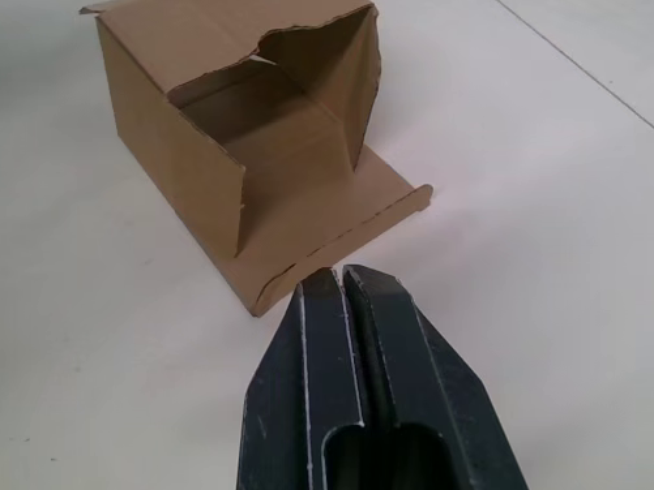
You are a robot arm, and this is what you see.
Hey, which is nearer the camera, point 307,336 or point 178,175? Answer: point 307,336
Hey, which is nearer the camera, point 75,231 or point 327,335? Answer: point 327,335
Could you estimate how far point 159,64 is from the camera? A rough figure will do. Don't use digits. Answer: twenty centimetres
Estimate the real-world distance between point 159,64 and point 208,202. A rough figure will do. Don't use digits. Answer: six centimetres
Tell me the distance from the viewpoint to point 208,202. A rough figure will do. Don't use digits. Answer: twenty-one centimetres
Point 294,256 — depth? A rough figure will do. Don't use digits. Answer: twenty-two centimetres
